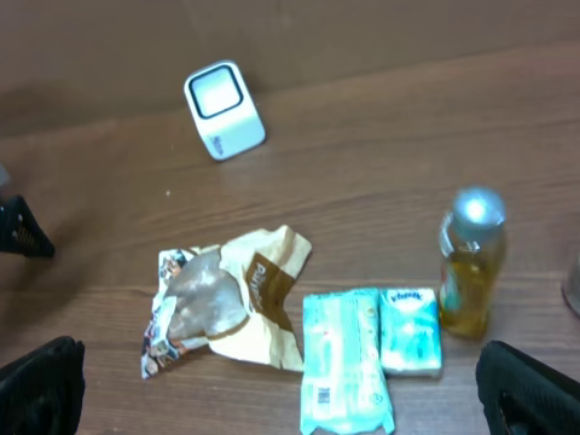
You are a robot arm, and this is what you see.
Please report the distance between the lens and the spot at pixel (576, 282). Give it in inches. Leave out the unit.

12.6

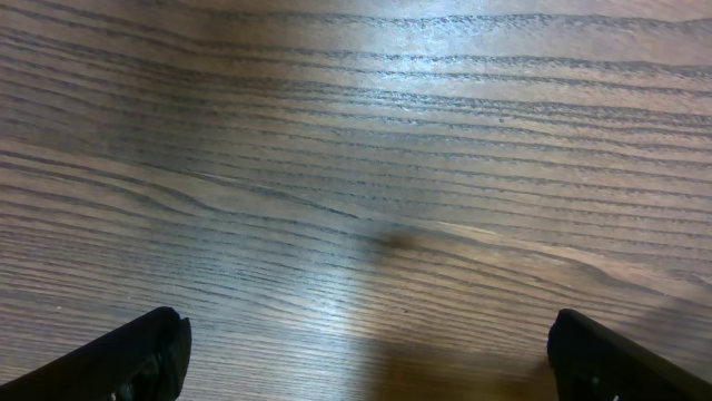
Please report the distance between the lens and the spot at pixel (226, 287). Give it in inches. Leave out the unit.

6.7

